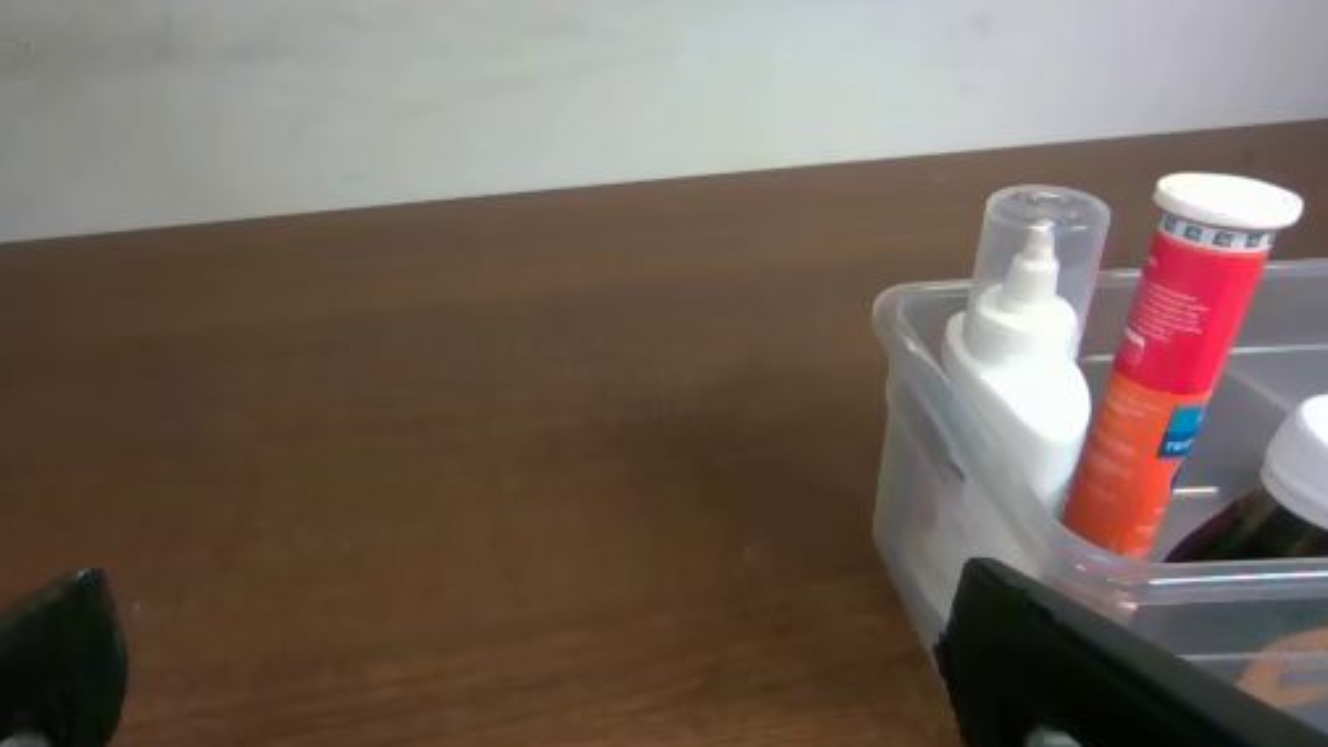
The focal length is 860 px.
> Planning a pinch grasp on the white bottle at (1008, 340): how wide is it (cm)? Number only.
3.2
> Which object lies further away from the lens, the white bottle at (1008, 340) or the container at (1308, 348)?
container
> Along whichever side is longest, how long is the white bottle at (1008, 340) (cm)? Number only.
6.7
